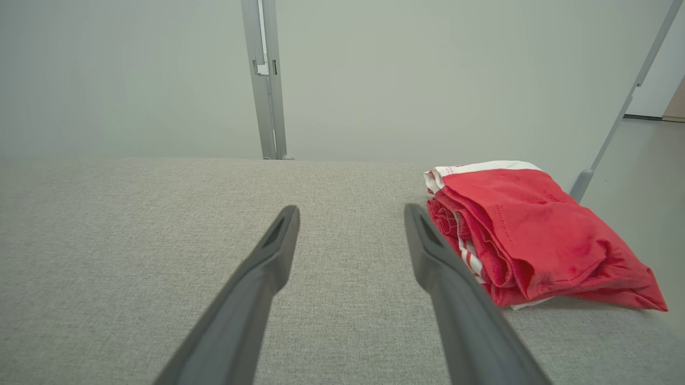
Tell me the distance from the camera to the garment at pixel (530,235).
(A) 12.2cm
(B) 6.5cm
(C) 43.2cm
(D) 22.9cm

D

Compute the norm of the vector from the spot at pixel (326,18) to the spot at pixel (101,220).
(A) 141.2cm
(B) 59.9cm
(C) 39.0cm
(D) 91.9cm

B

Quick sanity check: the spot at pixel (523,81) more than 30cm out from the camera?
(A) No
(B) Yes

B

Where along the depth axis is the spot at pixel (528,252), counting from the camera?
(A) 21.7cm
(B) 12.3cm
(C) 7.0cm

A

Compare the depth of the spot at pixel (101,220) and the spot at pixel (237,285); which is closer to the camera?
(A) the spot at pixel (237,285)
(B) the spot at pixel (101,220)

A

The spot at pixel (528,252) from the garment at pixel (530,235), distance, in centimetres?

2.0cm

